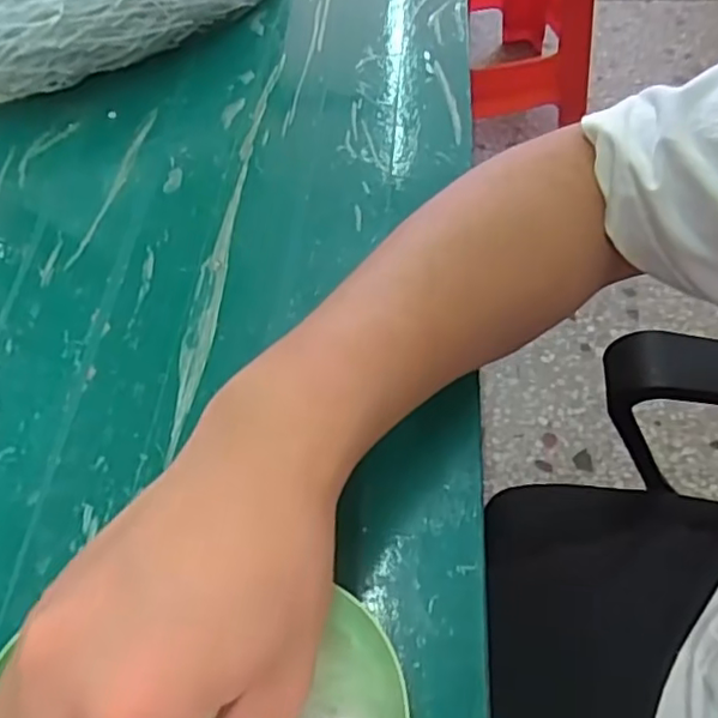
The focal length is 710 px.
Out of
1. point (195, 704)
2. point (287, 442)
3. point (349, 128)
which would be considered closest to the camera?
point (195, 704)

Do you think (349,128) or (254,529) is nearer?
(254,529)

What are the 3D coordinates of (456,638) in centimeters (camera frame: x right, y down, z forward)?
(3.8, 10.5, 27.0)

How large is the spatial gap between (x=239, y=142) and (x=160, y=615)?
1.008 ft

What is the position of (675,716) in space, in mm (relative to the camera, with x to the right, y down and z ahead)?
(181, 202, 397)

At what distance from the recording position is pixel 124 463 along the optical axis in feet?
1.04

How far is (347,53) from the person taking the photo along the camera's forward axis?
1.530 feet

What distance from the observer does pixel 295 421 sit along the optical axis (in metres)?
0.23

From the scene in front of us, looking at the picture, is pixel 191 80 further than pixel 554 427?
No

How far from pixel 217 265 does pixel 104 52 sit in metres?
0.18

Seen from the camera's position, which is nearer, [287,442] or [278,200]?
[287,442]

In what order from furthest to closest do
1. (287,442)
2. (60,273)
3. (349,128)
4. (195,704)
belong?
(349,128)
(60,273)
(287,442)
(195,704)

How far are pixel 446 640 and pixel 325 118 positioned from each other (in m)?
0.31

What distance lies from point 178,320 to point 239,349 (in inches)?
1.48

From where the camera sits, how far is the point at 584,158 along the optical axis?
0.31 metres

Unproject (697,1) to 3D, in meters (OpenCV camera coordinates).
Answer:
(0.962, -1.016, 1.908)

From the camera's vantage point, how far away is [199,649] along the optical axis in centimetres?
18.9

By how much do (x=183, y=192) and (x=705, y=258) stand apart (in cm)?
27.7

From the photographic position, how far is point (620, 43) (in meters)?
1.74

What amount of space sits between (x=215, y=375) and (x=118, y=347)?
5.3 centimetres

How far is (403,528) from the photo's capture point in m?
0.29

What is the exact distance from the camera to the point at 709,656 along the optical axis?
0.40 m

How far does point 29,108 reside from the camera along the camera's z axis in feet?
1.49
